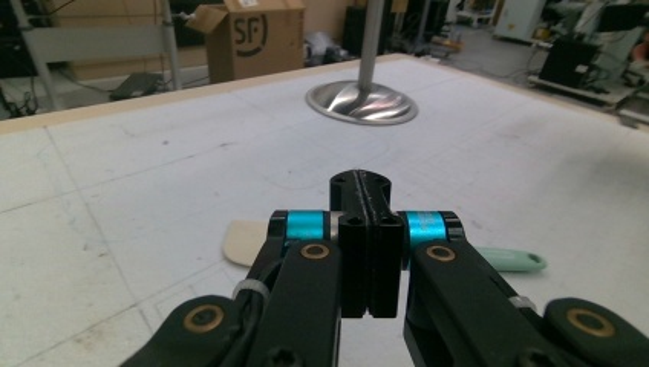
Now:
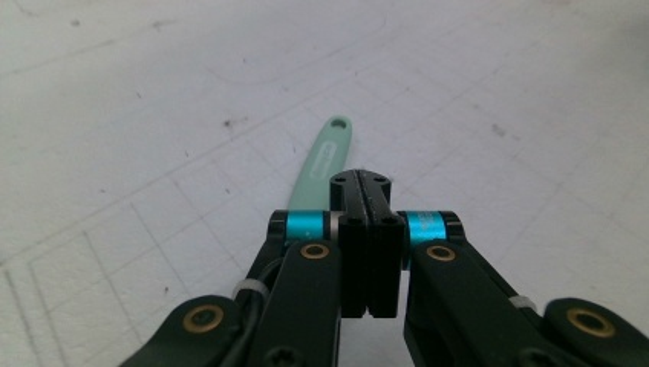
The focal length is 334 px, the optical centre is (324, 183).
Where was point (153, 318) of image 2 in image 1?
hidden
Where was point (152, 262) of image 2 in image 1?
hidden
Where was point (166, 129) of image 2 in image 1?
[239, 217]
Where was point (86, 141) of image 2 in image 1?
[183, 224]
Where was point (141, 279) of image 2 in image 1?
hidden
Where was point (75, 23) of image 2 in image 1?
[165, 143]
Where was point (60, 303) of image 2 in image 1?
hidden
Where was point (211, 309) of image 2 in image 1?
on the gripper
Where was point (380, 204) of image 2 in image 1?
on the gripper
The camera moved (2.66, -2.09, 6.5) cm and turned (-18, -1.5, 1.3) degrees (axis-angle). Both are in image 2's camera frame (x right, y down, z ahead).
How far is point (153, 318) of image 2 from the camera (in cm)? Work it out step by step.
Same point in image 1: hidden, so can't triangulate
Depth ≈ 11.4 cm
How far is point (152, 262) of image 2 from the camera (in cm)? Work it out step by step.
Same point in image 1: hidden, so can't triangulate
Depth ≈ 12.6 cm
